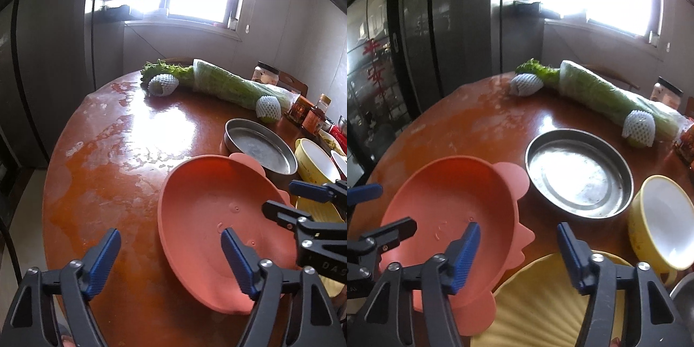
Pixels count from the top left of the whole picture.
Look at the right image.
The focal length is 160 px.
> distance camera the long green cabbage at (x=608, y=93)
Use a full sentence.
The long green cabbage at (x=608, y=93) sits 9.9 inches from the camera.
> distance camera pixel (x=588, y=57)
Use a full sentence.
Pixel (x=588, y=57) sits 36.5 inches from the camera.
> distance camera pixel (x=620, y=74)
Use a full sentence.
Pixel (x=620, y=74) sits 34.5 inches from the camera.
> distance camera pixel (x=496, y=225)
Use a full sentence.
Pixel (x=496, y=225) sits 5.5 inches from the camera.
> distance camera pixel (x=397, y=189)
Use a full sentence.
Pixel (x=397, y=189) sits 6.8 inches from the camera.
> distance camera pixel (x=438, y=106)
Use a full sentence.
Pixel (x=438, y=106) sits 12.3 inches from the camera.
